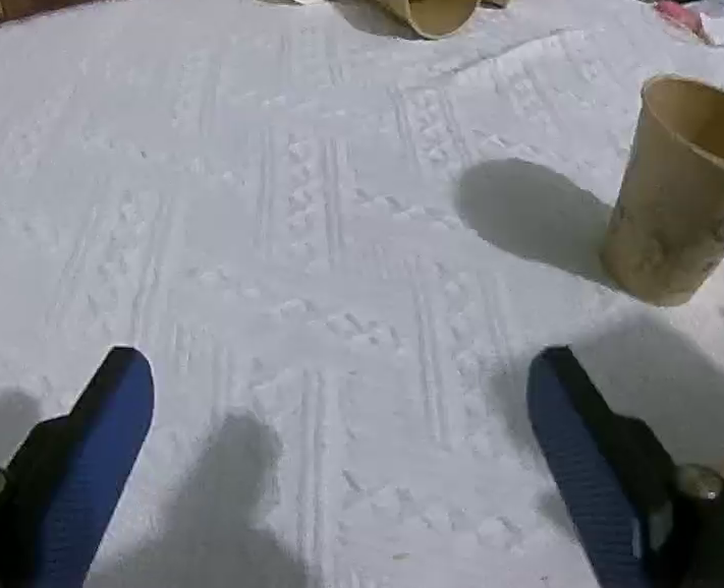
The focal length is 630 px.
pixel (x=252, y=217) observed depth ... 27.6 centimetres
pixel (x=238, y=369) to pixel (x=125, y=225) dist ... 9.2 centimetres
nearer the camera, pixel (x=217, y=4) or pixel (x=125, y=225) ... pixel (x=125, y=225)
depth reading for pixel (x=241, y=250) ... 26.2 centimetres
pixel (x=543, y=541) depth ... 19.2 centimetres
pixel (x=241, y=250) → pixel (x=612, y=269) length ... 16.8 centimetres
